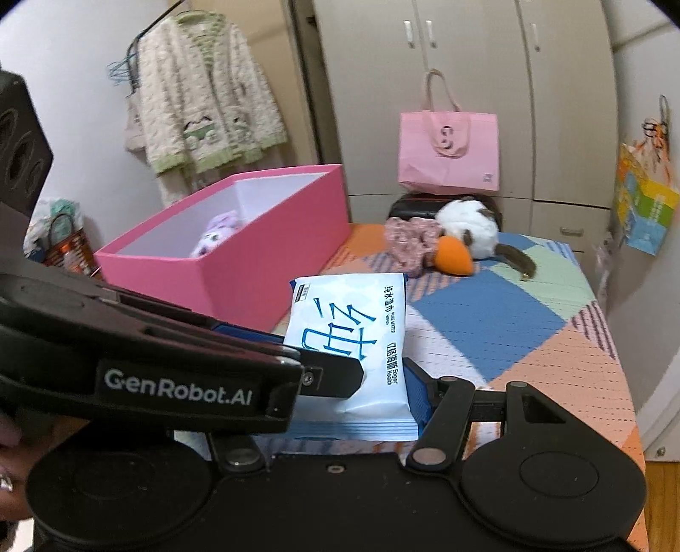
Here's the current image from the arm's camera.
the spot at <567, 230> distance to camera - 93.2 cm
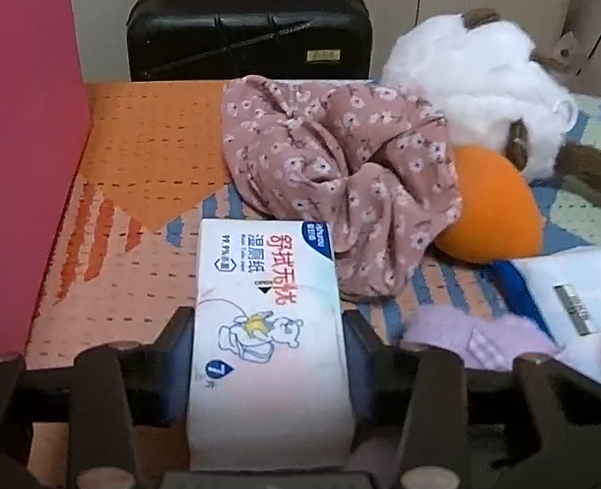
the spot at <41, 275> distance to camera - 17.9 cm
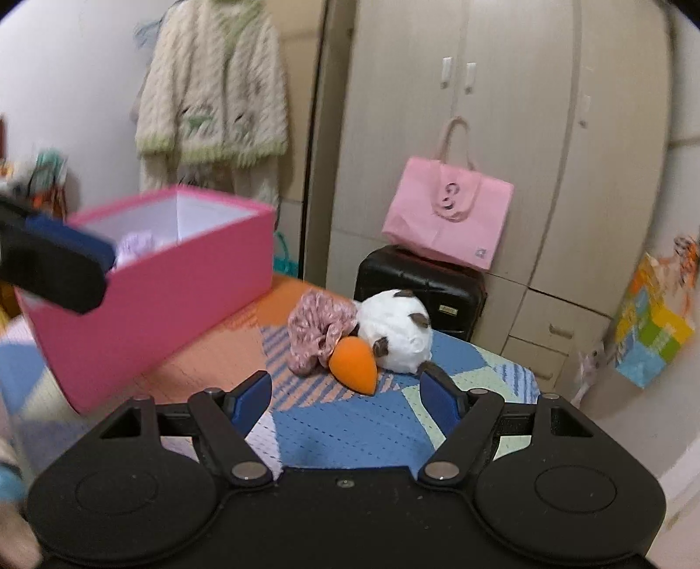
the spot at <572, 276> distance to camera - 84.6 cm
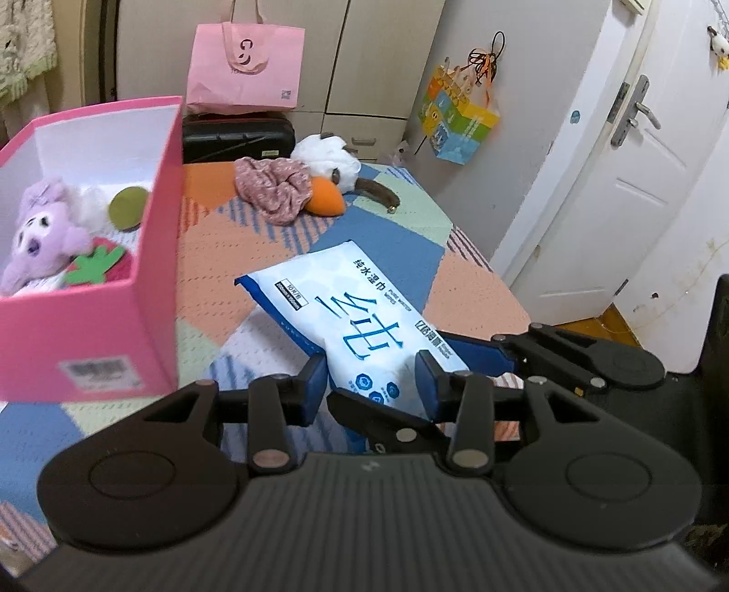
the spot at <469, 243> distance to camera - 41.6 cm
